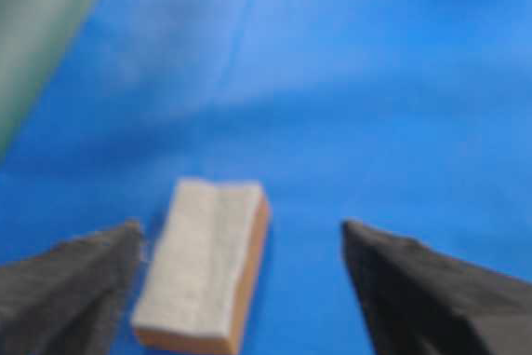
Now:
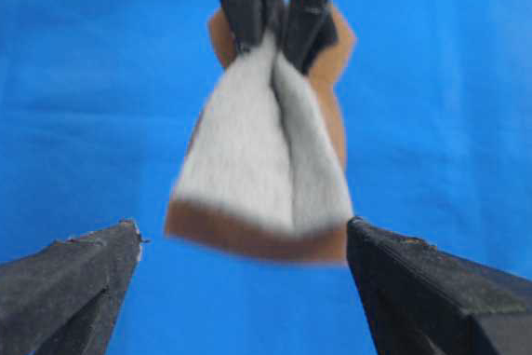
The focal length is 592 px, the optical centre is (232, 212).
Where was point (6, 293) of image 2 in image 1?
on the gripper
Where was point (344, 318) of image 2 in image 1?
out of view
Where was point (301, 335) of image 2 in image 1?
out of view
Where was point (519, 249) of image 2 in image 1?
out of view
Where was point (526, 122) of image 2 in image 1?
out of view
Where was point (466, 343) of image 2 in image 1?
on the gripper
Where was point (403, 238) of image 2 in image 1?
on the gripper
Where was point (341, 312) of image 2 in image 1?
out of view
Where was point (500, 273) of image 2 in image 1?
on the gripper
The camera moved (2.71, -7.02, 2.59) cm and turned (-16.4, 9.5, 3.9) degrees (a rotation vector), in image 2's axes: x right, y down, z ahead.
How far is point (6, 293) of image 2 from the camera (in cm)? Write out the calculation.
Match in image 1: it moves with the camera, so can't triangulate
Estimated depth ≈ 10.4 cm
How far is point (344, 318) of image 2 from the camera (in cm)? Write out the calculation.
Match in image 1: out of view, so can't triangulate
Estimated depth ≈ 29.0 cm
